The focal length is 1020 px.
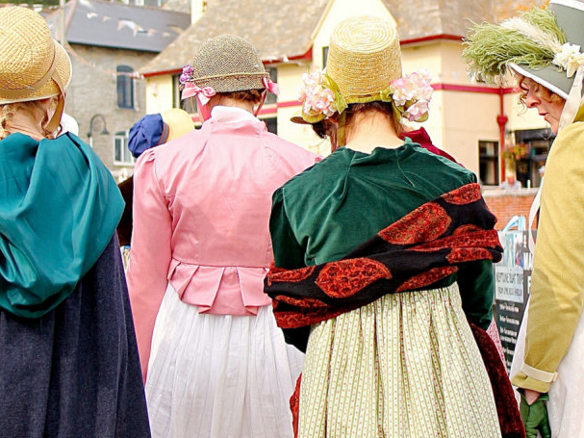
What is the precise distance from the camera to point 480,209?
3.00m

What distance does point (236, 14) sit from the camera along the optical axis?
37.7 meters

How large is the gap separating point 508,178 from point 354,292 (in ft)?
83.5

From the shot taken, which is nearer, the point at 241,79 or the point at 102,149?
the point at 241,79

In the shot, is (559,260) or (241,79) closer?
(559,260)

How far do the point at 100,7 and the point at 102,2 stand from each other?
13.1 inches

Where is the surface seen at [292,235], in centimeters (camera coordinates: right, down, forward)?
(0, 5, 311)

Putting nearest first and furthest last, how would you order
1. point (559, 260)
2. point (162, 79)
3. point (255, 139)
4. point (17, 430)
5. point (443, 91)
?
point (17, 430)
point (559, 260)
point (255, 139)
point (443, 91)
point (162, 79)

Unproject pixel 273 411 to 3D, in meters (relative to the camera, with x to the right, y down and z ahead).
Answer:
(-0.07, 0.74, 3.95)

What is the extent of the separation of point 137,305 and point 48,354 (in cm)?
128

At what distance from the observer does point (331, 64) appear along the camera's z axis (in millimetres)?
3180

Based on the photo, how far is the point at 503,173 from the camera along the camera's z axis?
2983 cm

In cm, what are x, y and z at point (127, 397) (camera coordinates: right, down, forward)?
(-48, 52, 300)

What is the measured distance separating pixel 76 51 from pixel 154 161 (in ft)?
136

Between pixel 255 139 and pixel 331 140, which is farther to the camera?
pixel 255 139

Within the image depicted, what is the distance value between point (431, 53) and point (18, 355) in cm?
2782

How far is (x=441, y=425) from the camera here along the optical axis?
9.33 ft

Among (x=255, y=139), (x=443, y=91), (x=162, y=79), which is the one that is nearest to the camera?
(x=255, y=139)

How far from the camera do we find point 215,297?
393cm

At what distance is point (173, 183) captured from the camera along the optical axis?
13.1ft

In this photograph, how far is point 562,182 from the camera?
3.40m

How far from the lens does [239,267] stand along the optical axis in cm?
396

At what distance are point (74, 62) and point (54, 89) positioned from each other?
4247 centimetres
